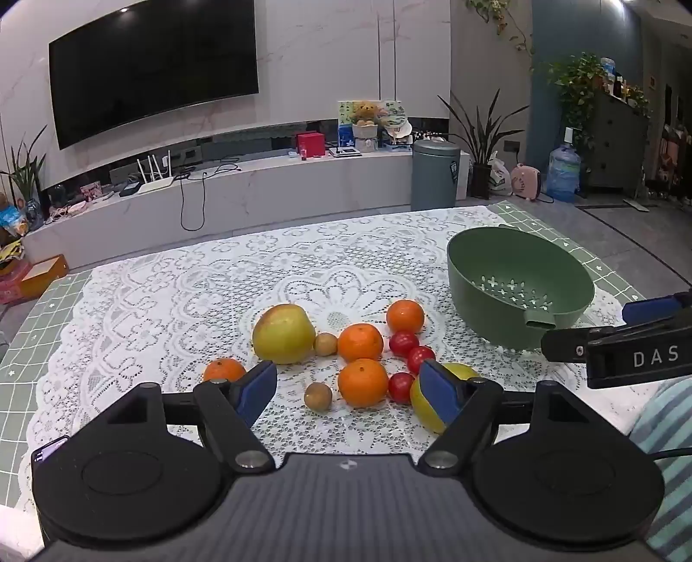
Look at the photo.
Operator: Let's figure out how wide the orange at (361, 381) is.
A. 2in
B. 1in
Robot: A. 2in
Operator: quick check: the fruit at (284, 332) or the green colander bowl at (515, 285) closer to cam?
A. the fruit
B. the green colander bowl
Robot: A. the fruit
Operator: How long would a straight line from the orange at (361, 381) to the green colander bowl at (515, 285) be?
A. 6in
B. 12in
Robot: B. 12in
Operator: From this vantage point, how far off is the orange at (361, 381)?
A. 6in
B. 21in
C. 3in
D. 11in
Robot: D. 11in
